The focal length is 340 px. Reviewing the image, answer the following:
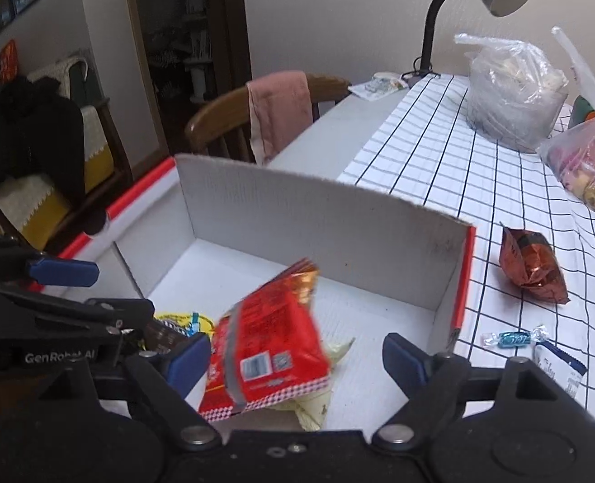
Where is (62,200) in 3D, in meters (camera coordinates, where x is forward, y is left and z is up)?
(1.376, 1.174, 0.219)

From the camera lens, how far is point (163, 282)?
0.335 meters

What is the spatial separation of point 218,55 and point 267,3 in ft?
5.458

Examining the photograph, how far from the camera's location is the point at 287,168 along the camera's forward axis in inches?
19.12

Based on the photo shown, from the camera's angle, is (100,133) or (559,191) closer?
(559,191)

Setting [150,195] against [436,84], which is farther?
[436,84]

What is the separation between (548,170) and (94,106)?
1859 millimetres

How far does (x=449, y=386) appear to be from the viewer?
7.2cm

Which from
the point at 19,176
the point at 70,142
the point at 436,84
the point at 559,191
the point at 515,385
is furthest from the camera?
the point at 70,142

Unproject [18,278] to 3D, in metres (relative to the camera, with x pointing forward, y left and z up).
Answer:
(0.150, 0.168, -0.019)

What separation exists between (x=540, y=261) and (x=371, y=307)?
0.171 metres

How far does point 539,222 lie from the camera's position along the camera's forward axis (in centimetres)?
37.9

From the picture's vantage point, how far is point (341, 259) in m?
0.302

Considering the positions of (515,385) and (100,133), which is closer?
(515,385)

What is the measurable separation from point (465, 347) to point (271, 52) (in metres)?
1.113

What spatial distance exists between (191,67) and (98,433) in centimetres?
331.9

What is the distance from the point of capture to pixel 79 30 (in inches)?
49.64

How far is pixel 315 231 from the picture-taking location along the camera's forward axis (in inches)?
11.62

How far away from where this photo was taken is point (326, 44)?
3.099 ft

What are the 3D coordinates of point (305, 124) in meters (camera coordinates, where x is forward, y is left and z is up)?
(0.784, -0.019, 0.286)

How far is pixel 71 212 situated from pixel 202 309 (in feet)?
5.186

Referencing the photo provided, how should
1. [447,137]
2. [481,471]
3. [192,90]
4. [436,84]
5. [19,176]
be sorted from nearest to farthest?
[481,471] < [447,137] < [436,84] < [19,176] < [192,90]

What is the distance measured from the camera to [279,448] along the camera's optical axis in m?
0.052
